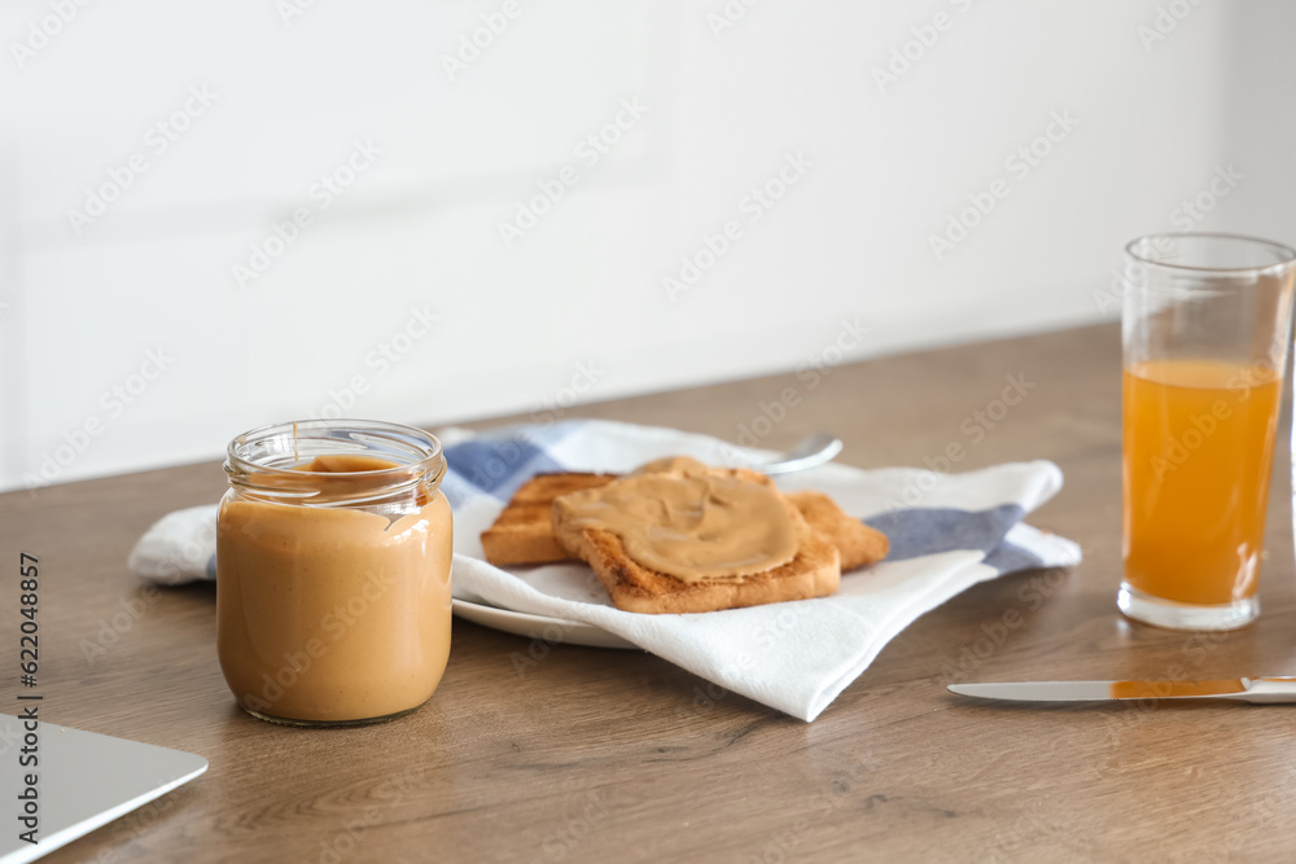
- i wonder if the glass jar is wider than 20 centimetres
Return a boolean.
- false
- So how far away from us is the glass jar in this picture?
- around 72.8 centimetres
